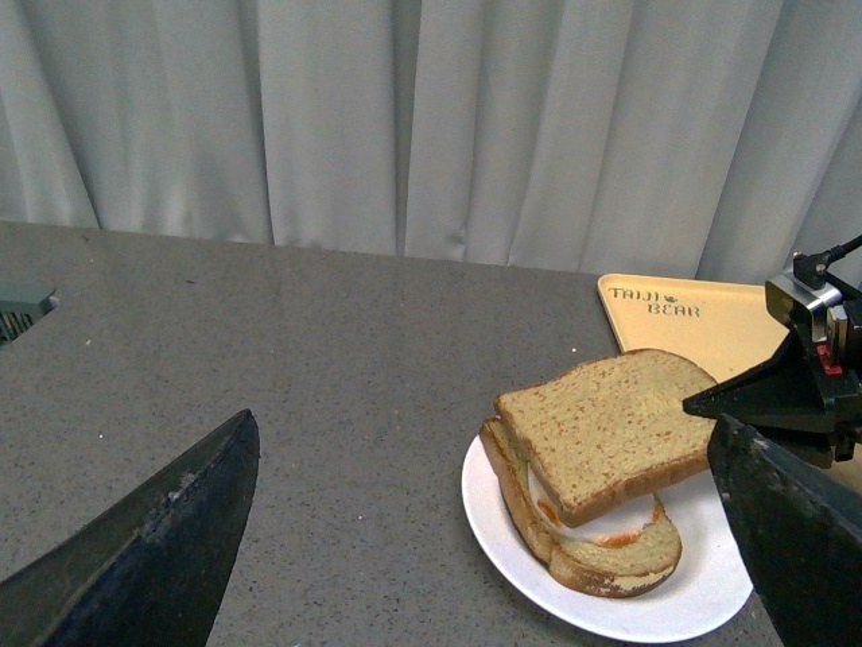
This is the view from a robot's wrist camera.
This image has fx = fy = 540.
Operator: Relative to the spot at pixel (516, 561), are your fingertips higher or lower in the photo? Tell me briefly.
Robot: The fingertips are higher in the photo.
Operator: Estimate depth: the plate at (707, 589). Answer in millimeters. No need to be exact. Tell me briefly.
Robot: Estimated at 328mm.
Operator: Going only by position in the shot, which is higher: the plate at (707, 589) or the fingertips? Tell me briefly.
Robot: In the shot, the fingertips appear higher than the plate at (707, 589).
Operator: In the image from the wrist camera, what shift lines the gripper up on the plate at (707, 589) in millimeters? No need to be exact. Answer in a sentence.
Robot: Move 161mm to the right and 234mm down to align with the plate at (707, 589).
